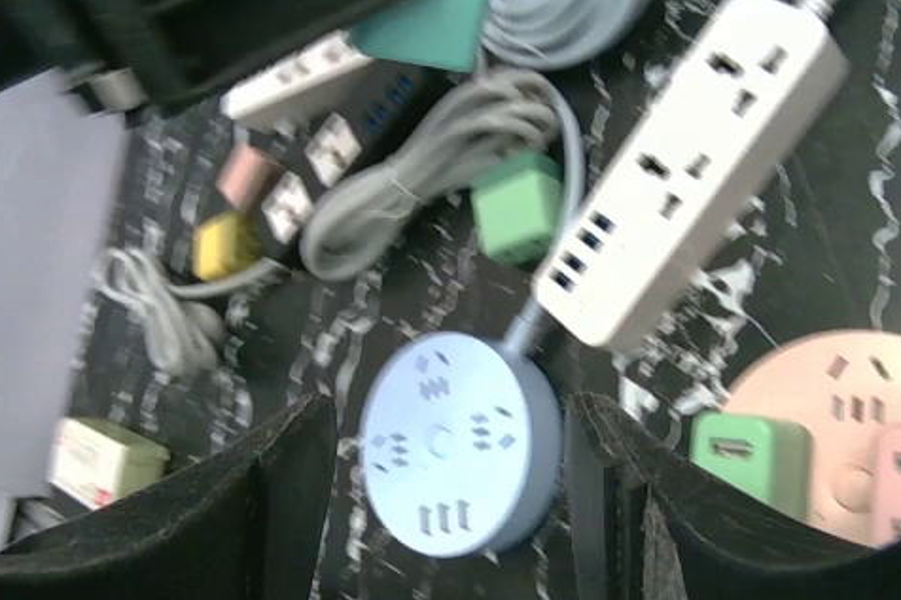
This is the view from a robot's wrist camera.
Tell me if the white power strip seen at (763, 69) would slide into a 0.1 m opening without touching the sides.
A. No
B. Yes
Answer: B
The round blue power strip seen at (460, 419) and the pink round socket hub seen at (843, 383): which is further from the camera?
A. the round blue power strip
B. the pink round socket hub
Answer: A
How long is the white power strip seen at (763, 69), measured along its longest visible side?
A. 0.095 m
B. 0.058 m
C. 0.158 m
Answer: C
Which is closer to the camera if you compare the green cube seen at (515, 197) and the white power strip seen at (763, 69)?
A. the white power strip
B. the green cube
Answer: A
